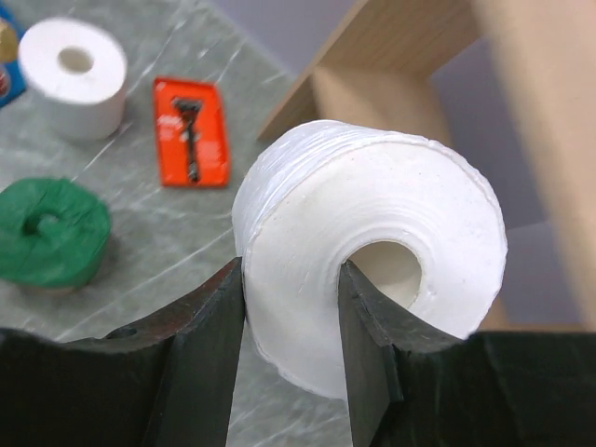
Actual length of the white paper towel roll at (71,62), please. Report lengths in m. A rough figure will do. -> Somewhere around 0.14 m.
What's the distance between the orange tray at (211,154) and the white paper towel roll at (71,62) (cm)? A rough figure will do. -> My estimate is 21 cm.
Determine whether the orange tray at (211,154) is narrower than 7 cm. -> no
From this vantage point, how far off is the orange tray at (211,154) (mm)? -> It's about 572 mm away.
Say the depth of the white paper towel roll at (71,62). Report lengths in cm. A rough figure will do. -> About 44 cm.
